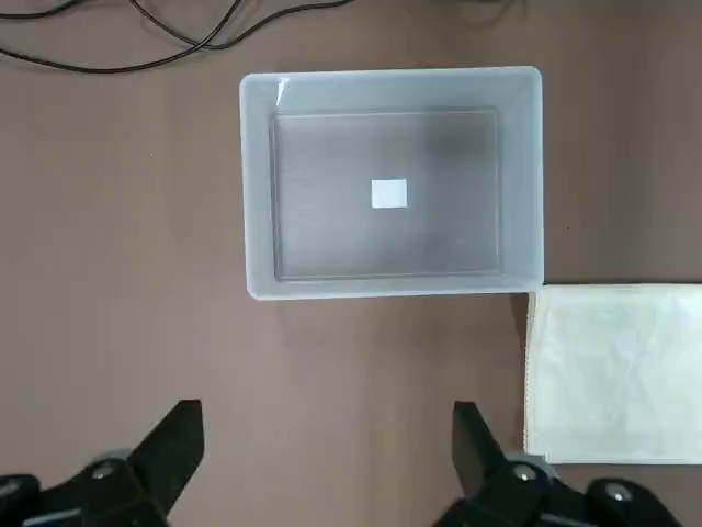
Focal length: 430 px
Which gripper-frame move puts the fingers right at the small white label? Move the gripper 1.9 in right, 3.8 in up and 16.5 in forward.
